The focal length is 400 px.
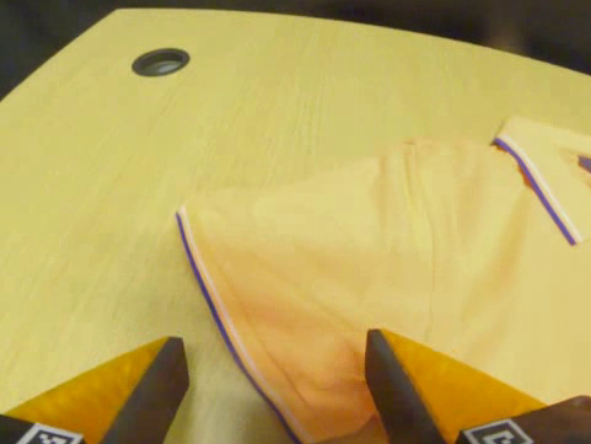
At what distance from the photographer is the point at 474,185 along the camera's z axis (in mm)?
229

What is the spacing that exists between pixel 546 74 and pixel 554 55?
0.06 meters

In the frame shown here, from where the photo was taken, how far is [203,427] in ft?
0.48

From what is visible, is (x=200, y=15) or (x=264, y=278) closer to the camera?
(x=264, y=278)

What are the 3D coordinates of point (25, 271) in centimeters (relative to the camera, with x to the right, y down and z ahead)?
(-14.7, 3.6, 17.8)

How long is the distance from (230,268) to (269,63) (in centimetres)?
23.0

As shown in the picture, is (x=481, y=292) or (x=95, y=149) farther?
(x=95, y=149)

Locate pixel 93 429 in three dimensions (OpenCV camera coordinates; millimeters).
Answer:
(-51, 65, 81)

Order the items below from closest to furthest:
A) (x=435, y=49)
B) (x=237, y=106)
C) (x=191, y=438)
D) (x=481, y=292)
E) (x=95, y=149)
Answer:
(x=191, y=438), (x=481, y=292), (x=95, y=149), (x=237, y=106), (x=435, y=49)

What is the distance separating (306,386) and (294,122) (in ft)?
0.66

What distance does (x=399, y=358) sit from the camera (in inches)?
5.12

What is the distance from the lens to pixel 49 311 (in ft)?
0.55

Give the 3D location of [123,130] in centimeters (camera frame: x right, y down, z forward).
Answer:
(-12.4, -7.2, 25.6)

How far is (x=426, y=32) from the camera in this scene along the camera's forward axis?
396mm

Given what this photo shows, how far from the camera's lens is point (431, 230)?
0.20m

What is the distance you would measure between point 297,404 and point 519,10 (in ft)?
1.60

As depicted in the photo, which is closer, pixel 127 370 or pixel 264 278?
pixel 127 370

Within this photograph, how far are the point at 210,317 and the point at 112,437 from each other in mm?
101

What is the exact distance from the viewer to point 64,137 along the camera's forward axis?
0.25m

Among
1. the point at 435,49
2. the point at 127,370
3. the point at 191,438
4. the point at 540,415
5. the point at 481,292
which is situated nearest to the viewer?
the point at 540,415

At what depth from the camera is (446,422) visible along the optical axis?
3.45 inches

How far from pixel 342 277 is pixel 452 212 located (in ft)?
0.27

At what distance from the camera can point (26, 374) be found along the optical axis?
144 mm
